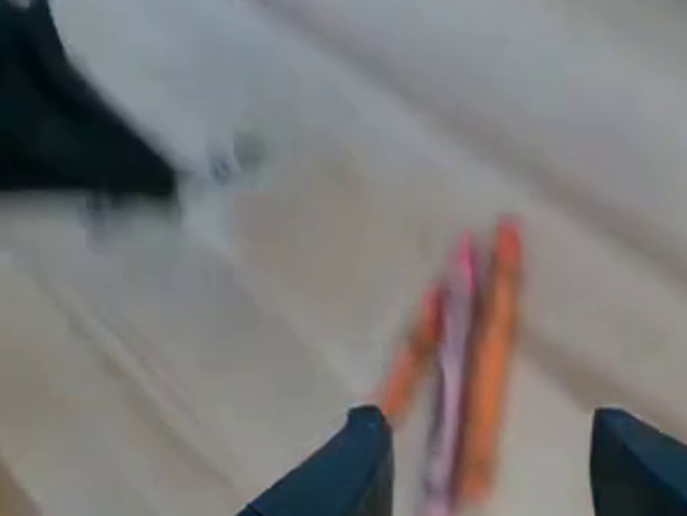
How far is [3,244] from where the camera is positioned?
0.373 metres

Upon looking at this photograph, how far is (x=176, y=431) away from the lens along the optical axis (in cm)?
29.2

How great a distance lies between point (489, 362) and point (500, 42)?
0.358 ft

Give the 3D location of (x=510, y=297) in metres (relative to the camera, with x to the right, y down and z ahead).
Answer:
(0.053, 0.012, 0.231)

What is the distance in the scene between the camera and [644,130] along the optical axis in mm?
222

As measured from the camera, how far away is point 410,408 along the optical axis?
0.793 ft

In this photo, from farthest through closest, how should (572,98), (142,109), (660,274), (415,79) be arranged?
(142,109), (415,79), (572,98), (660,274)

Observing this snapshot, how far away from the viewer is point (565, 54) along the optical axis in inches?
9.52

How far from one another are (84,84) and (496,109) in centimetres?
14.2

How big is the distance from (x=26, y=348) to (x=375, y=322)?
0.581ft

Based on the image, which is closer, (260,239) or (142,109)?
(260,239)

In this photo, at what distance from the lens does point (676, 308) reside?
8.06 inches

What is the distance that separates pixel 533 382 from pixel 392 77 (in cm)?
12.3

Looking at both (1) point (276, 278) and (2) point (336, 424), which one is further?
(1) point (276, 278)

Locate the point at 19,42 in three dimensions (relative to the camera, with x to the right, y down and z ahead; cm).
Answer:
(-10.0, -6.7, 25.4)

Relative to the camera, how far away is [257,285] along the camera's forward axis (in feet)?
0.942

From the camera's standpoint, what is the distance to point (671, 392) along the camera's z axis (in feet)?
0.656

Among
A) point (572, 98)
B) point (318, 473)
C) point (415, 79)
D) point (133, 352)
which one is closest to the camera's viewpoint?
point (318, 473)

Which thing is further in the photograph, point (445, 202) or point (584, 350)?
point (445, 202)

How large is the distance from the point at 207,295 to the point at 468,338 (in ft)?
0.371

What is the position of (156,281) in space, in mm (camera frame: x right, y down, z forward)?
(-75, 10, 316)

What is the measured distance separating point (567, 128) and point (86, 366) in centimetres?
21.8

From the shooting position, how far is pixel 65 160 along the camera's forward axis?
0.859 feet
